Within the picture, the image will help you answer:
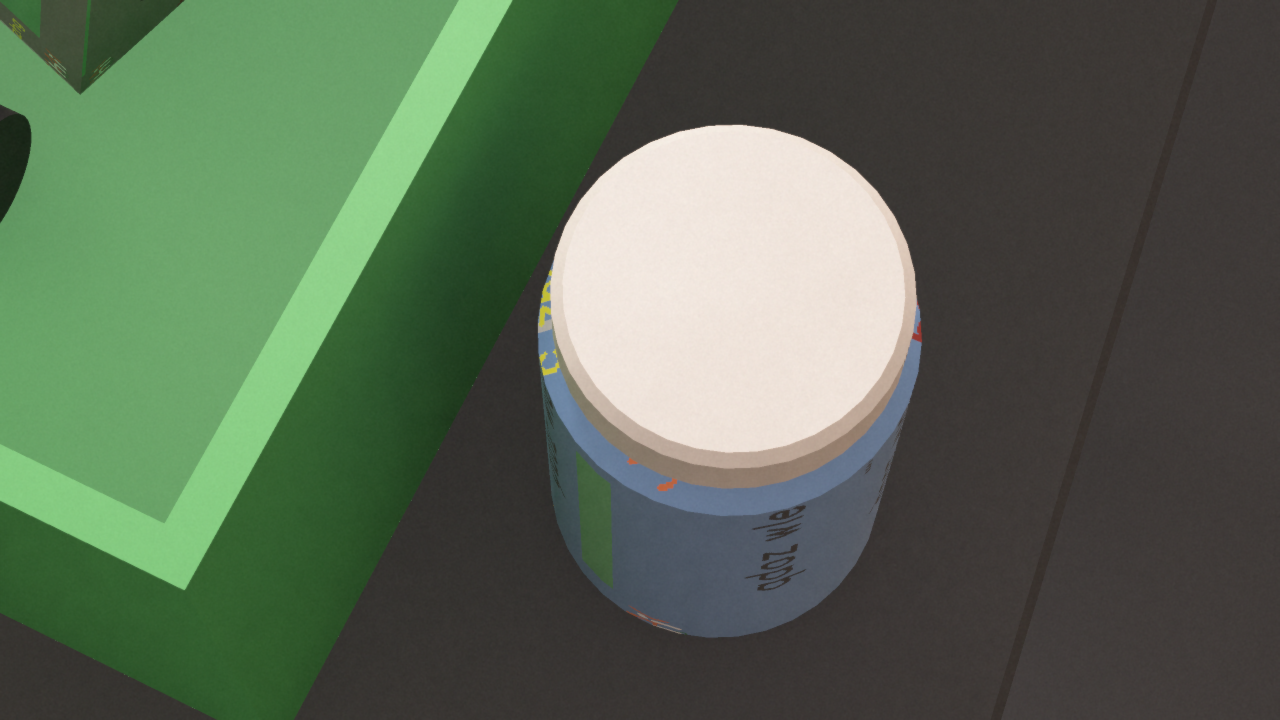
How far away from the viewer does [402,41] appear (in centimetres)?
58.6

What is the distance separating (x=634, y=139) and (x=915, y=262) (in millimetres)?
62

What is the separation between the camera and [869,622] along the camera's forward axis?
0.550 m

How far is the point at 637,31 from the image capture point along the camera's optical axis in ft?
1.859

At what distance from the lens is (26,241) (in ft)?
1.876

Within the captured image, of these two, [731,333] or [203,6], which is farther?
[203,6]

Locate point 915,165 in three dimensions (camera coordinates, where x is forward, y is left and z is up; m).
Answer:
(0.581, -0.056, 0.039)

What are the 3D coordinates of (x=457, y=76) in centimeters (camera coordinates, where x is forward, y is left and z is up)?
(45.6, 2.9, 4.5)

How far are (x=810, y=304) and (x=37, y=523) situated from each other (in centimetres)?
12.5

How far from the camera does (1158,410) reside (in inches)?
51.27

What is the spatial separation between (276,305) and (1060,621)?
2.490 ft

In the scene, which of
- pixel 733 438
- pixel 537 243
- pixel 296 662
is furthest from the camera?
pixel 537 243

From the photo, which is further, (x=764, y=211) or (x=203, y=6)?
(x=203, y=6)

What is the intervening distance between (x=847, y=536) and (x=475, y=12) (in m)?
0.118

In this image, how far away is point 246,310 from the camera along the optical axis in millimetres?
567

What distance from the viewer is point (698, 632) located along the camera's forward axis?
0.540 meters

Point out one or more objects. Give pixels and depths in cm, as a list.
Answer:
- jar (725,376): 45.0 cm

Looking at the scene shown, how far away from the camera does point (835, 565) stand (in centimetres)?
52.5
